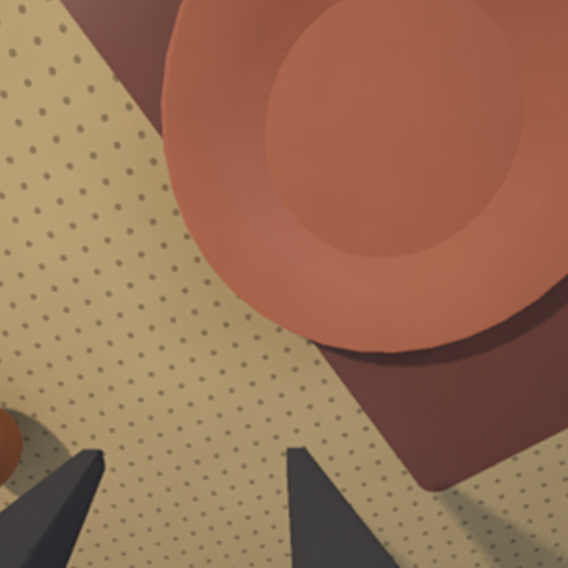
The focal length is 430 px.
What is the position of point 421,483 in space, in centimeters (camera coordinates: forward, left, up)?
(29.4, -9.3, -13.6)

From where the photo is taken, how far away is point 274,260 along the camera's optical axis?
0.232 meters

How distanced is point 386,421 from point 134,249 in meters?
0.188

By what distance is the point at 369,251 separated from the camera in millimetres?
242

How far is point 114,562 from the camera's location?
307 mm

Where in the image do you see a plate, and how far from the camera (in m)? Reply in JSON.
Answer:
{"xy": [410, 99], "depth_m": 0.221}

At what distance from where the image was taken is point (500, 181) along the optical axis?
9.21 inches

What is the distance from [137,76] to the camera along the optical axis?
0.708 ft

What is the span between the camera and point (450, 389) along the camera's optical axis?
27.3 centimetres

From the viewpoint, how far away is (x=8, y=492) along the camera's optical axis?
0.939 feet

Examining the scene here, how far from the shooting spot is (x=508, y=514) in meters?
0.305

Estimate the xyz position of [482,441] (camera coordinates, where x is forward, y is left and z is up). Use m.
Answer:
(0.285, -0.128, -0.103)
